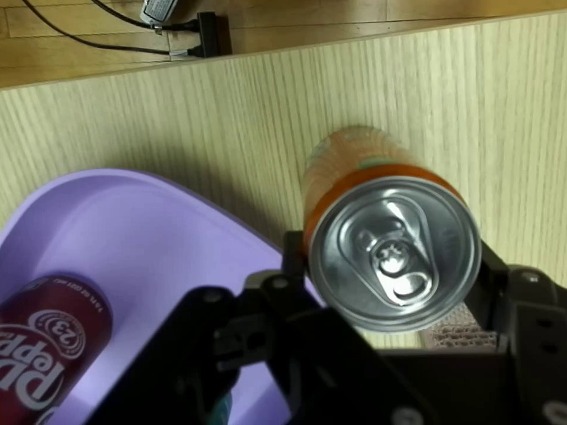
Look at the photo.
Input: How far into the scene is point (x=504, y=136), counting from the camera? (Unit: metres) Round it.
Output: about 0.22 metres
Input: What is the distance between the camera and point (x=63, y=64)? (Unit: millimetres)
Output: about 925 millimetres
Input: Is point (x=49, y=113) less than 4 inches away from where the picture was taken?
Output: no
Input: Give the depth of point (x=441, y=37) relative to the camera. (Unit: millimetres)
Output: about 208 millimetres
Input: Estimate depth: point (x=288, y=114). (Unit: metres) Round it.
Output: about 0.22 metres
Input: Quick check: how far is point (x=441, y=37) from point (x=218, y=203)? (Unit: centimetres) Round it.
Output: about 14 centimetres
